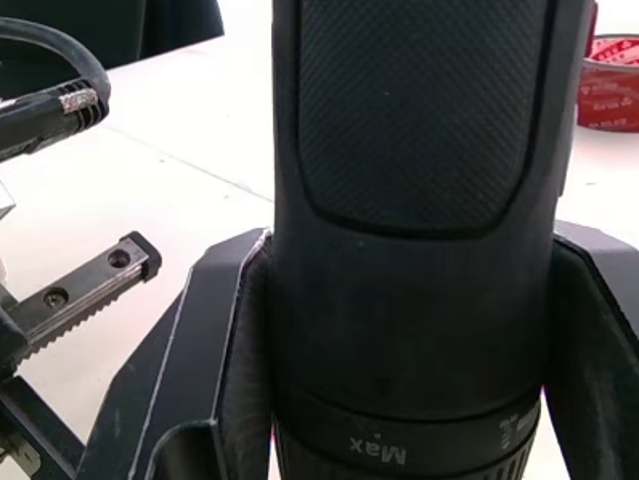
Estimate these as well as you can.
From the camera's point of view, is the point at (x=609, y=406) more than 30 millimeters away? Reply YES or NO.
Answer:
YES
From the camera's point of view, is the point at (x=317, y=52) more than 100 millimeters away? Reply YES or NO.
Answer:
NO
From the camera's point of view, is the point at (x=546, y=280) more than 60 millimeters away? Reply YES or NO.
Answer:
YES
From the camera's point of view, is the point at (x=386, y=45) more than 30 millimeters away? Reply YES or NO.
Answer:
YES
